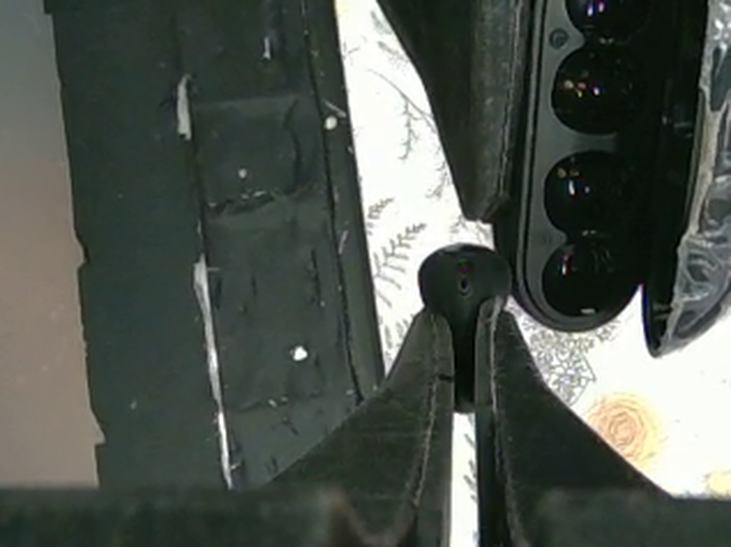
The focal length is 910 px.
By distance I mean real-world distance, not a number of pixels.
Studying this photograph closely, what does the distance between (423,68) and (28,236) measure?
1.057 ft

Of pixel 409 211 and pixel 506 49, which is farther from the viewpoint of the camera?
pixel 409 211

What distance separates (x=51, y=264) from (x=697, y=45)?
364mm

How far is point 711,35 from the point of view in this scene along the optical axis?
121 millimetres

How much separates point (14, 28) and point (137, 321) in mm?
154

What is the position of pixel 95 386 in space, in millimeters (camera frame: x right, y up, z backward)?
(-120, -50, -429)

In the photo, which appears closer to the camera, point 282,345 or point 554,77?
point 554,77

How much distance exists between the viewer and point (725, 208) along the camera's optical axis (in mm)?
129

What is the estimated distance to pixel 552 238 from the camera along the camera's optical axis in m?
0.148

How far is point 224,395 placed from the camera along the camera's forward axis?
430mm

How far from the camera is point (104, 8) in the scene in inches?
17.72

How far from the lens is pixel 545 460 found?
8.5 centimetres

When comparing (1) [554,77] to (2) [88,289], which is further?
(2) [88,289]

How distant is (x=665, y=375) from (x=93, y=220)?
0.924ft

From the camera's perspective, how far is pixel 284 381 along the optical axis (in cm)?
43.1

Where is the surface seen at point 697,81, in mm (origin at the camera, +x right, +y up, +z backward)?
(49, 28, -127)

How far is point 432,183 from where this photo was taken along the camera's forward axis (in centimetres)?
44.1
